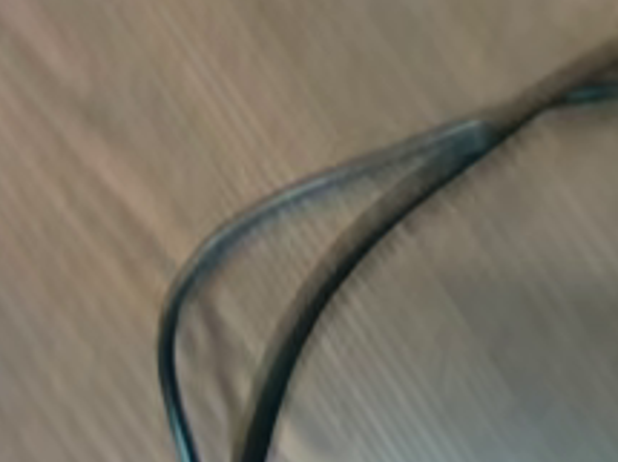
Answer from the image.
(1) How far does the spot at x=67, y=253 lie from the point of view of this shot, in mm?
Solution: 297 millimetres
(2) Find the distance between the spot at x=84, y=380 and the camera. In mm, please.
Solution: 290 millimetres
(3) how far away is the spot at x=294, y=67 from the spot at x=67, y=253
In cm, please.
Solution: 9.1 centimetres
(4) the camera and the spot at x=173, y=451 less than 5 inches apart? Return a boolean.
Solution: false
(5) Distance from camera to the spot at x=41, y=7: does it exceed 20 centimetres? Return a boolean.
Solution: true
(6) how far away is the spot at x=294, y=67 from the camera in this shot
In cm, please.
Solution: 26.1 centimetres
